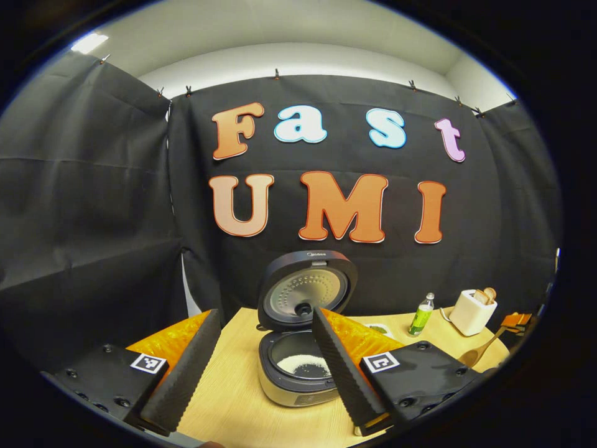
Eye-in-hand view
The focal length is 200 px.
Looking through the camera, the spot at (309, 94) is about 76.5 cm away.
The distance between the lens and the spot at (327, 148) is 78.6 cm.
The spot at (291, 219) has a depth from the camera of 83.1 cm.
The spot at (131, 281) appears at a camera distance of 55.7 cm.
The distance separating the spot at (131, 281) and the spot at (309, 94) is roughly 124.0 cm.
Looking at the spot at (122, 212) and the spot at (329, 267), what sits nearer the lens is the spot at (329, 267).
The spot at (143, 279) has a depth from the camera of 63.2 cm.
The segment joining the spot at (291, 219) and the spot at (143, 279) has a length of 72.0 cm.
